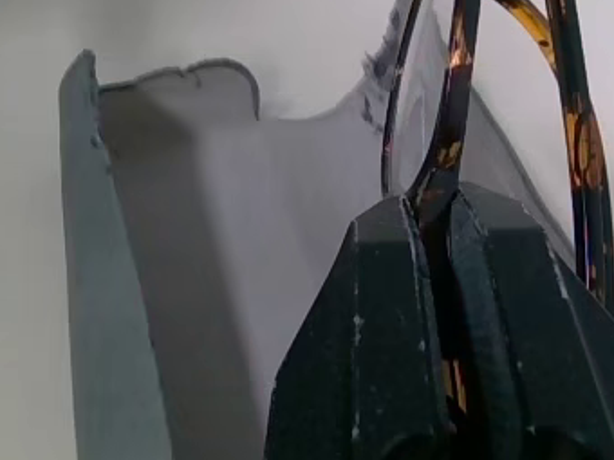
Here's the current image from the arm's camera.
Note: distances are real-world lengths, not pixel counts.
line length pixel (472,213) to pixel (385,338) ... 0.8 in
pixel (423,219) distance from lens ... 3.4 in
range pixel (215,168) to pixel (580,170) ... 5.2 in
estimated 3D distance, pixel (423,219) to pixel (223,22) ... 7.8 in
far object pixel (223,22) vs pixel (215,168) ... pixel (223,22)
nearer of pixel (472,213) and pixel (188,206) ... pixel (472,213)
pixel (580,170) distance from lens ... 4.0 in
